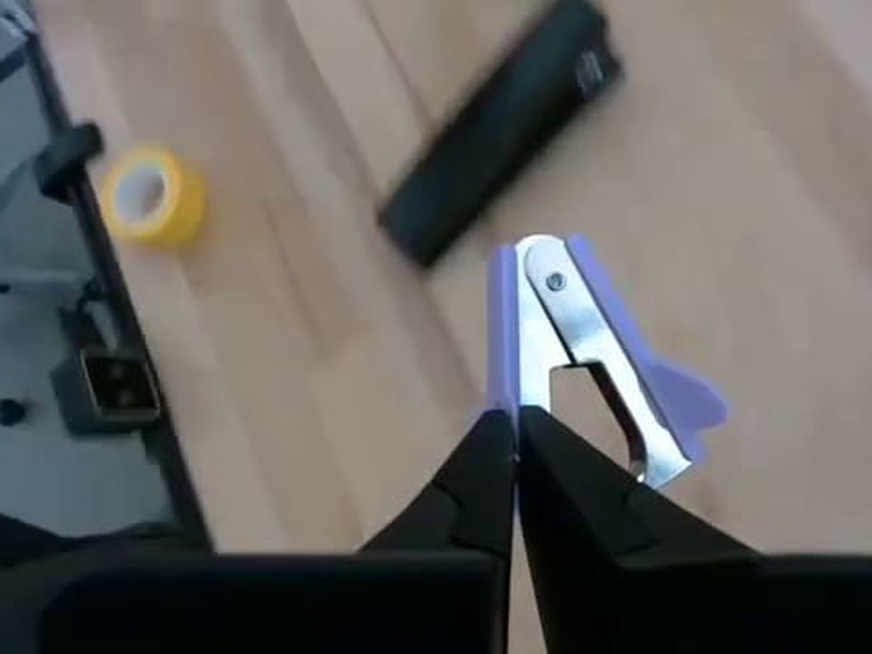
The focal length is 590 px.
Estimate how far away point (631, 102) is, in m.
0.313
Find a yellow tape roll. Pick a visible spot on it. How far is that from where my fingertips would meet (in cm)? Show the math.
Where the fingertips would meet: pixel (508, 430), depth ≈ 10.9 cm
Yellow tape roll: pixel (153, 189), depth ≈ 37.2 cm
Forward = object depth − fingertip depth = 37.2 − 10.9 = 26.3 cm
Right of the fingertips ≈ -20.1 cm
Down from the fingertips ≈ -10.9 cm
Straight-line distance = √(forward² + right² + down²) = √(26.3² + (-20.1)² + (-10.9)²) = 34.8 cm
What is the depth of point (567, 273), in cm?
12.0
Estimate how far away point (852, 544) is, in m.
0.255
